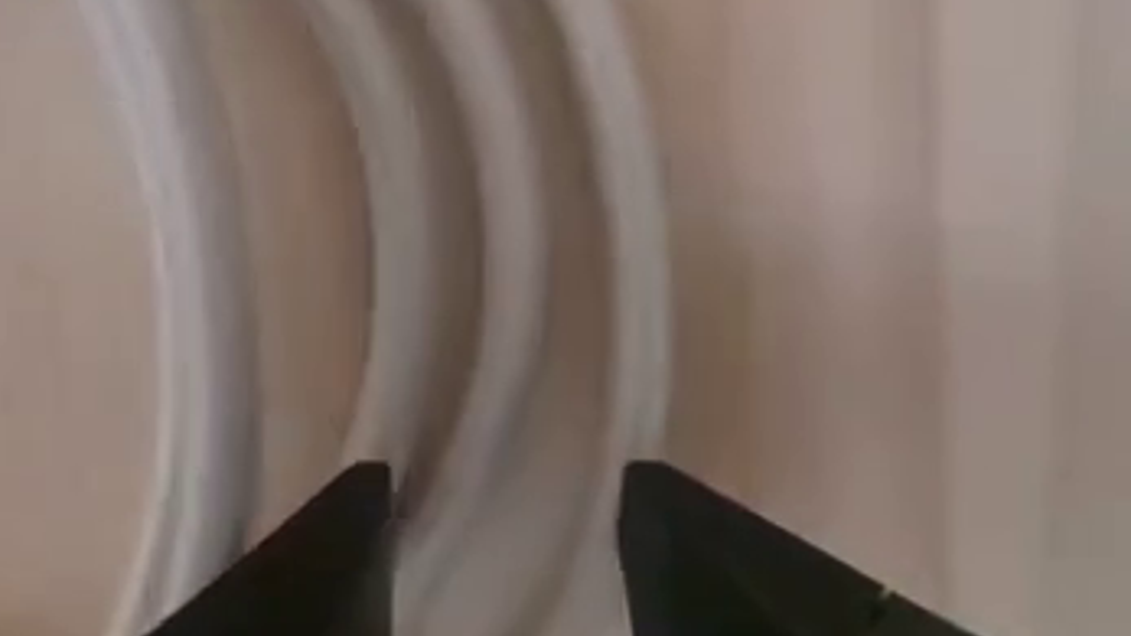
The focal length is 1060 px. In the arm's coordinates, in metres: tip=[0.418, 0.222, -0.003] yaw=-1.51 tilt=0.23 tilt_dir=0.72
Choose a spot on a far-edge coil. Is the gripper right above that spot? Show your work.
Far-edge coil: pixel (73, 194)
Spot straight below the gripper: (517, 516)
Offset right in the image ≈ -0.045 m
Offset up in the image ≈ 0.033 m
Image right, in the arm's axes = (cos(yaw), sin(yaw)) = (cos(-1.51), sin(-1.51)) = (0.061, -0.998)
Image up, in the arm's axes = (-sin(yaw), cos(yaw)) = (0.998, 0.061)
Move = offset right * image right + offset up * image up = -0.045 * (0.061, -0.998) + 0.033 * (0.998, 0.061) = (0.030, 0.047) m
New position = tip + move = (0.418, 0.222) + (0.030, 0.047) = (0.448, 0.269) m
Distance to move = sqrt(0.030^2 + 0.047^2) = 0.056 m
Lined up (within 0.02 m)? 0.056 >= 0.02, so no
